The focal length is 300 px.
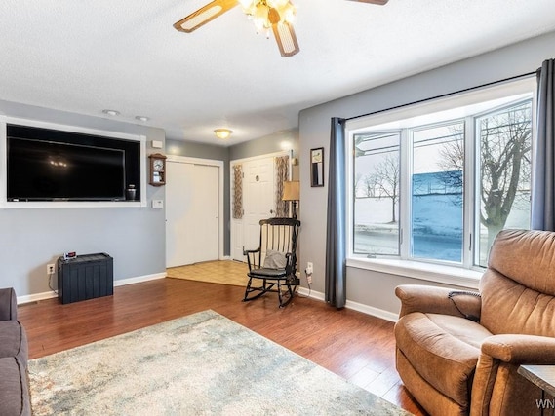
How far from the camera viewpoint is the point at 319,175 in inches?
139

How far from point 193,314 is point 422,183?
2.78 meters

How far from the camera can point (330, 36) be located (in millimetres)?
2105

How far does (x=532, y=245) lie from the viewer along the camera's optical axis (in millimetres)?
1818

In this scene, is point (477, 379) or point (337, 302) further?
point (337, 302)

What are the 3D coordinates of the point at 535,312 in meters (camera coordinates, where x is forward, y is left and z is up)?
(1.69, -1.48, -0.60)

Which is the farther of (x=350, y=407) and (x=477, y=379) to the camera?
(x=350, y=407)

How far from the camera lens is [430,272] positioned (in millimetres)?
2692

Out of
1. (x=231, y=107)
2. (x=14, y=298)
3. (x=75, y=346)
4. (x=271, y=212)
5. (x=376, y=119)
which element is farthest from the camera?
(x=271, y=212)

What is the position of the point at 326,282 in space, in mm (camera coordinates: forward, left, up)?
(3361, -555, -839)

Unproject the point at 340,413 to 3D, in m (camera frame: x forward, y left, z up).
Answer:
(1.64, -0.35, -1.14)

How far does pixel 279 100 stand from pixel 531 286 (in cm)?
282

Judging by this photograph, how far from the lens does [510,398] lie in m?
1.25

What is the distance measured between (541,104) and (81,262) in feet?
15.5

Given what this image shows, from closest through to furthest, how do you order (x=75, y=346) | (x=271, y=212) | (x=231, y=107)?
(x=75, y=346) < (x=231, y=107) < (x=271, y=212)

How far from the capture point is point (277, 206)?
16.5 ft

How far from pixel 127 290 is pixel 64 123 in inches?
91.4

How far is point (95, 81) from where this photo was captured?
9.47ft

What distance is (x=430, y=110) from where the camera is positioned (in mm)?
2657

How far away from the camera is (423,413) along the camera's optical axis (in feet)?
5.41

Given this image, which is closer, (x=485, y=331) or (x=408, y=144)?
(x=485, y=331)

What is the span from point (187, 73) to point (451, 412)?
120 inches

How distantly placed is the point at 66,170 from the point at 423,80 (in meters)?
4.25
